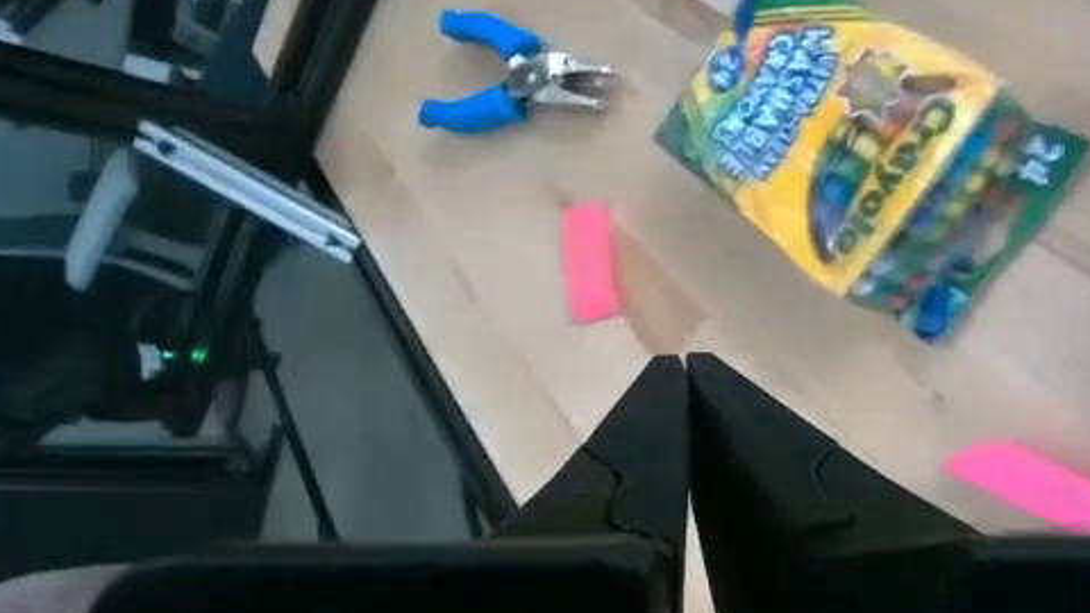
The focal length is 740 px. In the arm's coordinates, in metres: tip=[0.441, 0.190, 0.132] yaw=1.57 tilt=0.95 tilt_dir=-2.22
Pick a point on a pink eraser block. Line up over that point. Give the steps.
Pink eraser block: pixel (591, 287)
Going straight down, the gripper lands at: (1028, 377)
Offset right in the picture ~ -0.165 m
Offset up in the picture ~ 0.037 m
Picture right, in the arm's axes = (cos(yaw), sin(yaw)) = (cos(1.57), sin(1.57)) = (0.001, 1.000)
Picture up, in the arm's axes = (-sin(yaw), cos(yaw)) = (-1.000, 0.001)
Move = offset right * picture right + offset up * picture up = -0.165 * (0.001, 1.000) + 0.037 * (-1.000, 0.001) = (-0.037, -0.165) m
New position = tip + move = (0.441, 0.190) + (-0.037, -0.165) = (0.404, 0.025) m
Distance to move = sqrt((-0.037)**2 + (-0.165)**2) = 0.169 m
Lined up already (within 0.02 m)? 0.169 >= 0.02, so no
